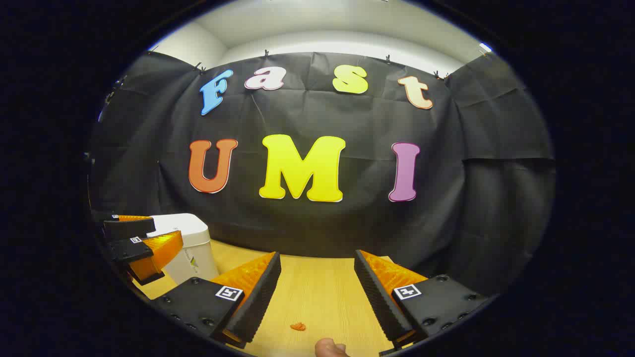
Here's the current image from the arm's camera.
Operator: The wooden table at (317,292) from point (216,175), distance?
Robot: 755 mm.
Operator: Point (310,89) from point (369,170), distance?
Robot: 561 mm.
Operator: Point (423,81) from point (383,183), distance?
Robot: 808 mm.
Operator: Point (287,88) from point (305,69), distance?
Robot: 190 mm.
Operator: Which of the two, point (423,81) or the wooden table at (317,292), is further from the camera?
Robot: Point (423,81).
